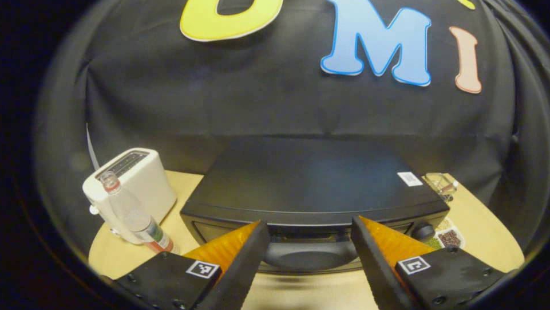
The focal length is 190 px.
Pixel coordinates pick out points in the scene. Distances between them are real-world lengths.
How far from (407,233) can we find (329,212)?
0.12 meters

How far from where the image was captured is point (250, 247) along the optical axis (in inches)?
4.25

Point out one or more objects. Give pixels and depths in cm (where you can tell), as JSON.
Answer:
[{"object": "bottle", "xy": [132, 214]}, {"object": "black oven", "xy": [309, 183], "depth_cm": 23.4}, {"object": "white toaster", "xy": [132, 185]}]

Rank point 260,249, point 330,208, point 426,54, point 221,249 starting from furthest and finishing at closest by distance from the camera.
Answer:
point 426,54 → point 330,208 → point 260,249 → point 221,249

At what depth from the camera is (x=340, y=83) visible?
40.5cm

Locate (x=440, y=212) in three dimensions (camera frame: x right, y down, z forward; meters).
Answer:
(0.201, 0.091, 0.149)

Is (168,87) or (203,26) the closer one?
(203,26)

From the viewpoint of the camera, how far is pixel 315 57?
37.9cm

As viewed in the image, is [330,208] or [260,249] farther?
[330,208]

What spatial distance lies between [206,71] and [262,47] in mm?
160

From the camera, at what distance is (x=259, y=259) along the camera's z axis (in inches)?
4.66

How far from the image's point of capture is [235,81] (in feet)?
1.38

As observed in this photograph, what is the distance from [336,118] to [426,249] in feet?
1.42

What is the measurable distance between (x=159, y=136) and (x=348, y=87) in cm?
59.0

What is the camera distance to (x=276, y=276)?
0.815ft

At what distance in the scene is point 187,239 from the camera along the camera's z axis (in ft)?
1.12

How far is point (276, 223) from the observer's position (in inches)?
6.70

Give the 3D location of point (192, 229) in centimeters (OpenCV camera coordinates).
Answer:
(-10.8, 10.7, 19.8)
